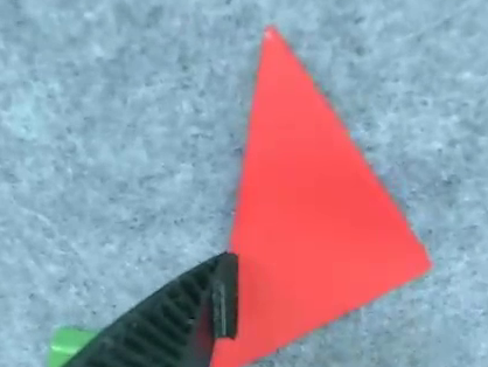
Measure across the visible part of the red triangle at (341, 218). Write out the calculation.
True size ≈ 4.2 cm
Endpoints: (238, 203), (409, 229)
Apparent size = √((409 − 238)² + (229 − 203)²) = 173 px
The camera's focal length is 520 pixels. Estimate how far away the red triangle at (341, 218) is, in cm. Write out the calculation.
Distance from the camera = focal length × true size / apparent size = 520 × 4.2 / 173 = 12.6 cm
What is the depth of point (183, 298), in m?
0.10
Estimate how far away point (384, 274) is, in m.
0.13
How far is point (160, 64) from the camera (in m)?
0.12
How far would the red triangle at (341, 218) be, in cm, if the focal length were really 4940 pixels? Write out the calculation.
Distance from the camera = focal length × true size / apparent size = 4940 × 4.2 / 173 = 119.9 cm
